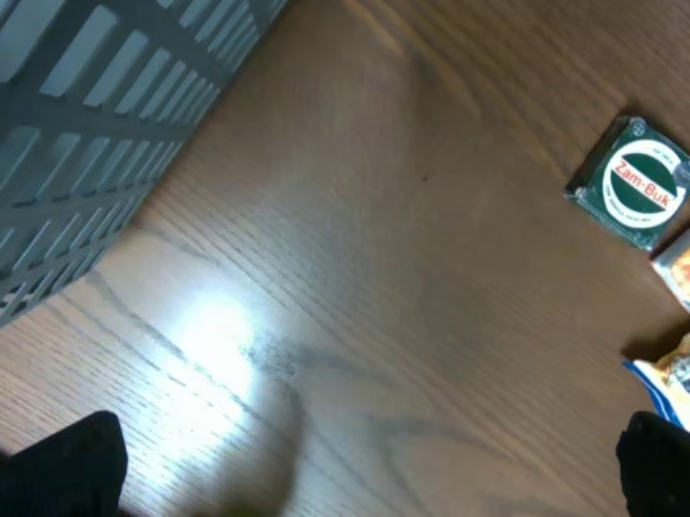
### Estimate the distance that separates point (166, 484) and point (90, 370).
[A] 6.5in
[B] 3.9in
[B] 3.9in

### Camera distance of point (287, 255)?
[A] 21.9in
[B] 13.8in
[B] 13.8in

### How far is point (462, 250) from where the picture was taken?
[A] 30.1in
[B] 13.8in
[B] 13.8in

